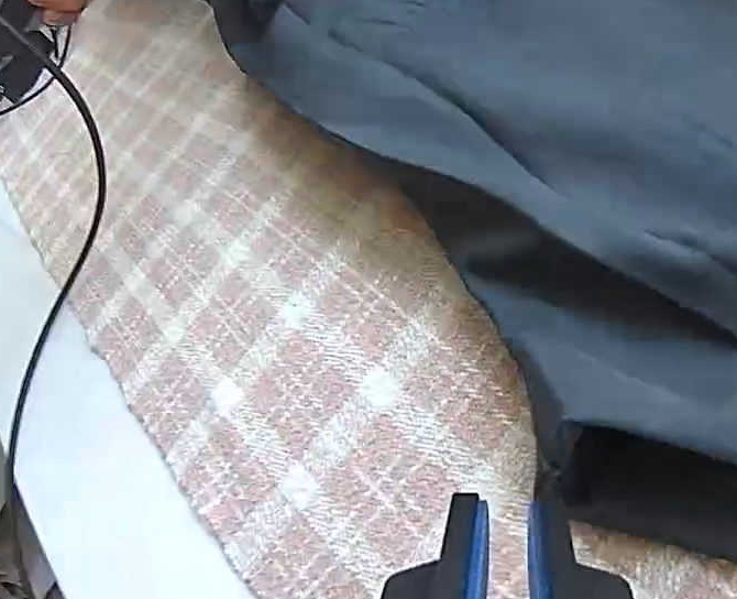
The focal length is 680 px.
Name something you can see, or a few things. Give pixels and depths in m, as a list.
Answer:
- trouser hem (725, 518): 0.120 m
- checked cloth (285, 319): 0.239 m

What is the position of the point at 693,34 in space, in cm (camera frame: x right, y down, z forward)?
(8.7, -7.6, 16.4)

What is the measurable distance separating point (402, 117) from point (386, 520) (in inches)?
4.45

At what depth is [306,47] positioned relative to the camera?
0.227 meters

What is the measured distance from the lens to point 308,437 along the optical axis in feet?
0.690

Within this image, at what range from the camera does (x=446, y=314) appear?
0.661ft

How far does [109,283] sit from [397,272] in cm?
17.1

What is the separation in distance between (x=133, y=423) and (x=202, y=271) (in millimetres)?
68

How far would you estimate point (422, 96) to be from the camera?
190 mm

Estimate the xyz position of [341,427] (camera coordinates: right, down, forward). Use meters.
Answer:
(-0.009, 0.039, 0.204)

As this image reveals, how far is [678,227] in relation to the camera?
14.2 centimetres

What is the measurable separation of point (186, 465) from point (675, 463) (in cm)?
17.1

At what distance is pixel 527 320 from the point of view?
0.153 m

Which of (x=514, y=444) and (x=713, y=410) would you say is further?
(x=514, y=444)

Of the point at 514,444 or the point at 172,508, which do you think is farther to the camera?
the point at 172,508

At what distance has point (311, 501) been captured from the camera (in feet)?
0.653

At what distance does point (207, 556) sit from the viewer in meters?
0.213

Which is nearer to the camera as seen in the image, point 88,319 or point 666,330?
point 666,330
